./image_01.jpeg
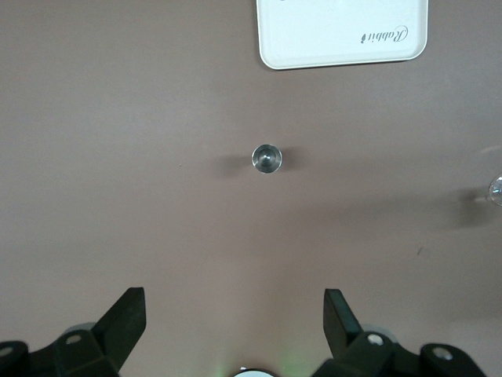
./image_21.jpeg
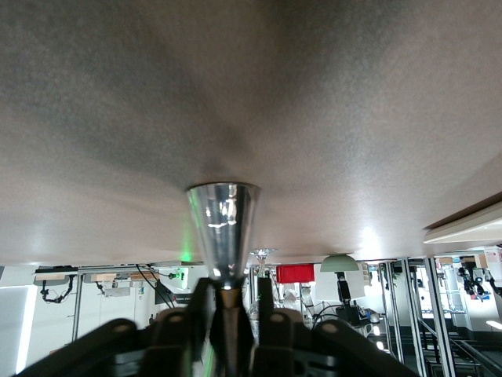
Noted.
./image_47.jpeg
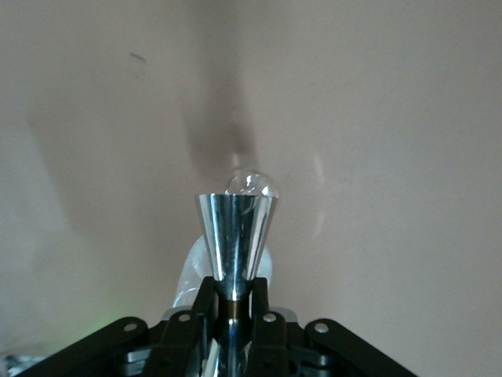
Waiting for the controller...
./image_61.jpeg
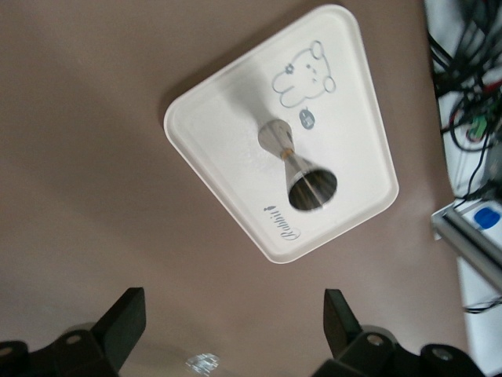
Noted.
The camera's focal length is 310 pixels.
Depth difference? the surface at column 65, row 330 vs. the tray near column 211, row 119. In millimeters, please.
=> About 153mm.
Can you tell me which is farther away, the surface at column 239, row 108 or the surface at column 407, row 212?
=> The surface at column 407, row 212.
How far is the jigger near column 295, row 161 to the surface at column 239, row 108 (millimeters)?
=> About 90mm.
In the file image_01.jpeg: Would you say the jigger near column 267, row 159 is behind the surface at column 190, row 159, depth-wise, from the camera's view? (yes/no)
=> No.
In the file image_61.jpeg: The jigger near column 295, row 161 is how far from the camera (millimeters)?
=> About 286mm.
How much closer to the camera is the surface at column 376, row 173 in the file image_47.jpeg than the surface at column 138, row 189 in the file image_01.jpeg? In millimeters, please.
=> 259mm.
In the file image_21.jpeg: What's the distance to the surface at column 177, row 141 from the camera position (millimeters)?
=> About 96mm.
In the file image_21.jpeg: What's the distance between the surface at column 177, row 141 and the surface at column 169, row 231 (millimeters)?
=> About 220mm.
